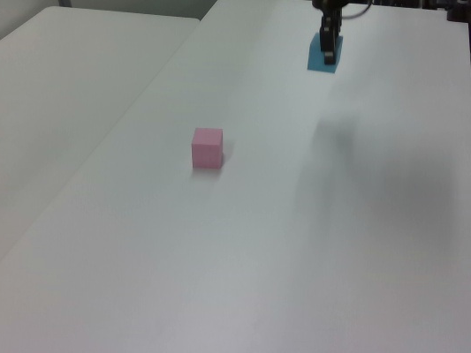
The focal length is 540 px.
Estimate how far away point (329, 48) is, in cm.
110.6
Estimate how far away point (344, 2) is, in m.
1.064
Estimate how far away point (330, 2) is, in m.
1.060
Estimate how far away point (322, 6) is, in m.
1.071
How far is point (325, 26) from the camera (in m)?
1.080
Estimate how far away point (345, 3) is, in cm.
106.9
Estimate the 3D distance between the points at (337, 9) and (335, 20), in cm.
3.2
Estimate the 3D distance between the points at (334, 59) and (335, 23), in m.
0.082
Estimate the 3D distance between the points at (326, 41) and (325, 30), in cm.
2.4
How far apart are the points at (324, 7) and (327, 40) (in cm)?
6.5
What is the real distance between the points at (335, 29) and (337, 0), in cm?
7.0
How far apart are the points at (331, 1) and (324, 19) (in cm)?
4.1
